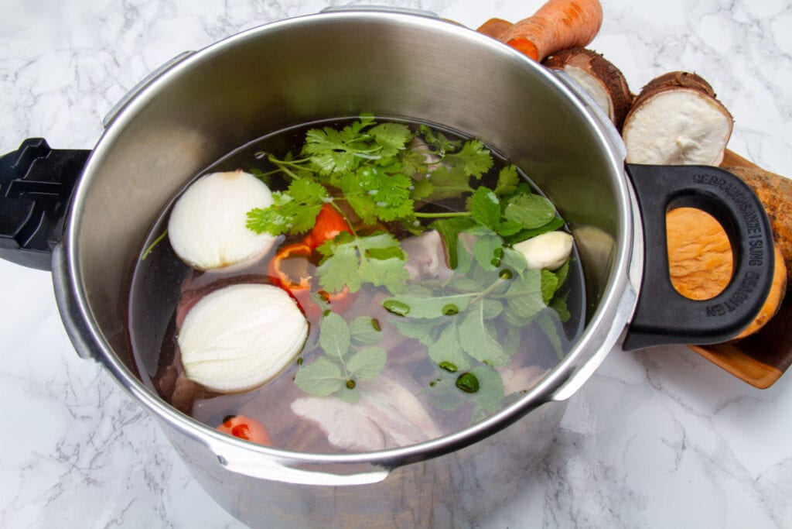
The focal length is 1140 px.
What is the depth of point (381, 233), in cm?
55.1
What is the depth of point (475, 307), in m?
0.53
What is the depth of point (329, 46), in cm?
56.4
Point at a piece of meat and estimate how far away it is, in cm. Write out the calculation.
Location: (371, 417)
Edge pixels: (292, 410), (435, 422)
Size in pixels = √((435 − 292)² + (422 − 410)²) = 144 px
Physical size ≈ 6.3 cm
Depth = focal length × physical size / size in pixels = 1140 × 6.3 / 144 = 49.9 cm
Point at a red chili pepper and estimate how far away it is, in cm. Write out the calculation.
Location: (245, 429)
Edge pixels: (223, 421), (271, 440)
Size in pixels = √((271 − 223)² + (440 − 421)²) = 52 px
Physical size ≈ 2.3 cm
Depth = focal length × physical size / size in pixels = 1140 × 2.3 / 52 = 50.4 cm
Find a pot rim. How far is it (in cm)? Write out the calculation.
Location: (390, 458)
Edge pixels: (61, 252), (631, 288)
Size in pixels = √((631 − 61)² + (288 − 252)²) = 571 px
Physical size ≈ 22.6 cm
Depth = focal length × physical size / size in pixels = 1140 × 22.6 / 571 = 45.1 cm
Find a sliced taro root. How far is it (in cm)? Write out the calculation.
Location: (677, 123)
Edge pixels: (622, 129), (732, 118)
Size in pixels = √((732 − 622)² + (129 − 118)²) = 111 px
Physical size ≈ 6.2 cm
Depth = focal length × physical size / size in pixels = 1140 × 6.2 / 111 = 63.7 cm
